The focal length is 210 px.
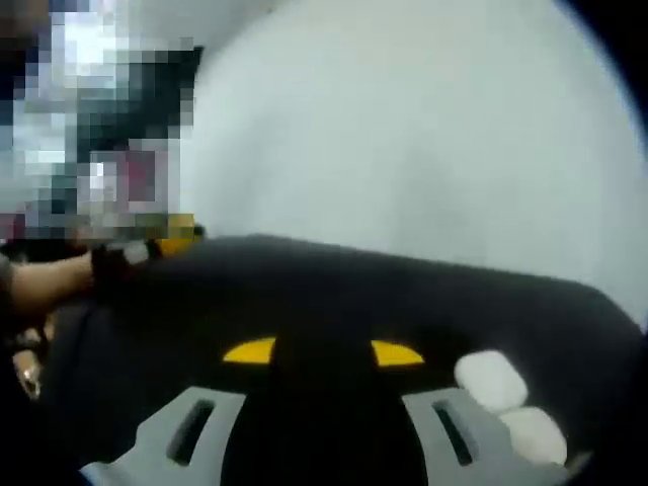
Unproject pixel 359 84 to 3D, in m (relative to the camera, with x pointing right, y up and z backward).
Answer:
(0.113, 0.517, -0.543)

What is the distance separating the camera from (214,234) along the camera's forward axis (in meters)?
1.281

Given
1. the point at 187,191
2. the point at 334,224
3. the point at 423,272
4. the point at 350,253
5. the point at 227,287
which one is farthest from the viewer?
the point at 187,191

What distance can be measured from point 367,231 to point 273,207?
431mm

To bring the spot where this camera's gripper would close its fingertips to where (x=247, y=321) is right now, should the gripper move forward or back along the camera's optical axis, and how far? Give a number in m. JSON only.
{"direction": "forward", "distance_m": 0.069}

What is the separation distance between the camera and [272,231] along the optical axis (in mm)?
901

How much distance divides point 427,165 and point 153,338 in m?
0.620

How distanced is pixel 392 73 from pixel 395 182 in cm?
35.8

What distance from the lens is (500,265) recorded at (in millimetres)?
396

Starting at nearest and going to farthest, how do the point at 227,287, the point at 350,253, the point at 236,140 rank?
the point at 227,287
the point at 350,253
the point at 236,140

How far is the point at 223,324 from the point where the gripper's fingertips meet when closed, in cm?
12.7

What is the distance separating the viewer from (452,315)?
20.7cm

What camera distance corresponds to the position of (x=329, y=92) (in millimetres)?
612

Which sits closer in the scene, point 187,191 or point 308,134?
point 308,134

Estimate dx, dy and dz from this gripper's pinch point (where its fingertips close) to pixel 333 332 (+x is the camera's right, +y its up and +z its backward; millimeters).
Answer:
(-3, -25, -59)

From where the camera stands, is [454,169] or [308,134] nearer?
[454,169]

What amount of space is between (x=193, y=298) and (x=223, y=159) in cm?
110.8

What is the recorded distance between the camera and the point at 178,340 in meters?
0.142

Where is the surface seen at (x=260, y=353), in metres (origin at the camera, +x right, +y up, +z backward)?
(-0.026, -0.044, -0.076)

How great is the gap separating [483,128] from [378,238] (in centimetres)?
43.8

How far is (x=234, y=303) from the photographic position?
235mm

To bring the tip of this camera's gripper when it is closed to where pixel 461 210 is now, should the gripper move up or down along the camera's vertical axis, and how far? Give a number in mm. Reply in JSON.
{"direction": "up", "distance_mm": 142}

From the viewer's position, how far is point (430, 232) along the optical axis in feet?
1.674

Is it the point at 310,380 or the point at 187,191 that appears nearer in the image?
the point at 310,380

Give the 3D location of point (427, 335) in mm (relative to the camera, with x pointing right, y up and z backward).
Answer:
(97, -85, -173)

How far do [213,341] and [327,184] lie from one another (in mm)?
616

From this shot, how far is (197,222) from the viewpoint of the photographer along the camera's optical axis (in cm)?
144.6
